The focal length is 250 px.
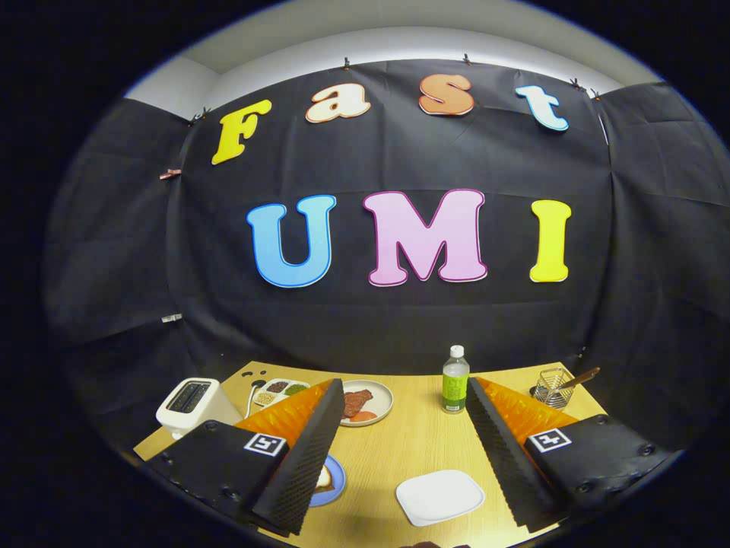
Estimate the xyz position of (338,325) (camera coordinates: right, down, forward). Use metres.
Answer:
(-0.089, 0.190, 0.795)

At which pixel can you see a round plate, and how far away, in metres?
[376, 405], 0.572 metres

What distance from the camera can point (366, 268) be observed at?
0.76 metres

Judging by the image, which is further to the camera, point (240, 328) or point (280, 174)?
point (240, 328)

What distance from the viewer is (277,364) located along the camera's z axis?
90.7cm

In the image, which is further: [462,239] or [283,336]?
[283,336]

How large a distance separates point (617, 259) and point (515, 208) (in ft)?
1.66

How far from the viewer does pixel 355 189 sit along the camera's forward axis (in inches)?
29.61

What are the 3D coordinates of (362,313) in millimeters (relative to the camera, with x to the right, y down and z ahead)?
(-10, 140, 774)

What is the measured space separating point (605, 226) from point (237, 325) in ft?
5.06

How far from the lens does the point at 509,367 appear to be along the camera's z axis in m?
0.71

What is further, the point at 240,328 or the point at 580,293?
the point at 240,328

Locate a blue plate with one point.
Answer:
[340,482]

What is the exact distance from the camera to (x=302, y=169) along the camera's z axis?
2.569 ft

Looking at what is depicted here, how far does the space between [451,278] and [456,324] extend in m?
0.17

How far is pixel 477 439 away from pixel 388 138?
100.8 centimetres

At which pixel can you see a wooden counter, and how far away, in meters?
(401,441), 0.420 meters

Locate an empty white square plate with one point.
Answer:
(441, 496)

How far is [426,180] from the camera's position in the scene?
28.10 inches

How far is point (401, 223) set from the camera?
72.8cm

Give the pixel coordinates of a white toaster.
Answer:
[192,404]

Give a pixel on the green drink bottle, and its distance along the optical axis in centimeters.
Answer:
(456, 380), 45.6 centimeters

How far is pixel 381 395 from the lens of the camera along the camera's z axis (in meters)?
0.61
